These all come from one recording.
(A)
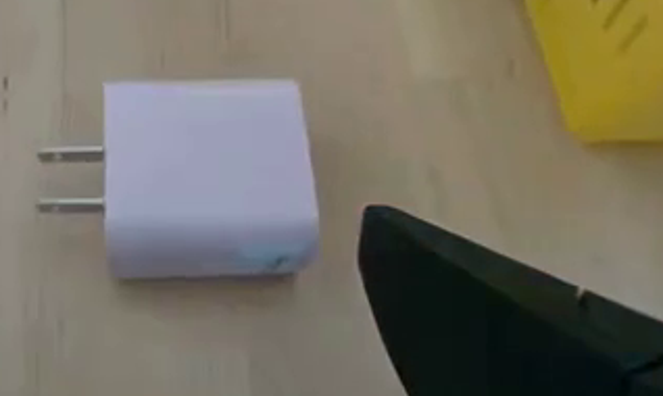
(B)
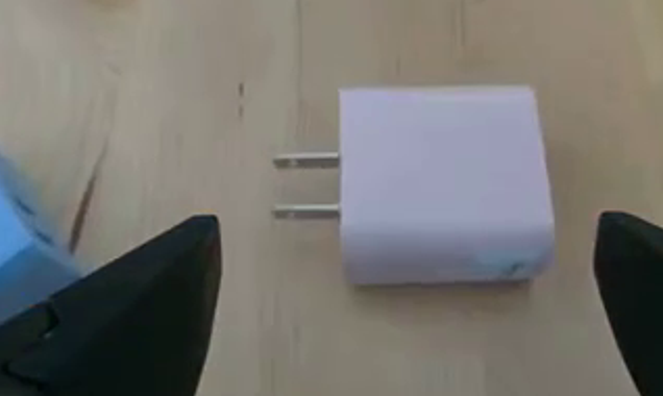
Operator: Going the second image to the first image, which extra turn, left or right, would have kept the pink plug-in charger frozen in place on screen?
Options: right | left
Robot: left
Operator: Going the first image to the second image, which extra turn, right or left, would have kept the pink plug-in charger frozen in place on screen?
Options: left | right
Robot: right
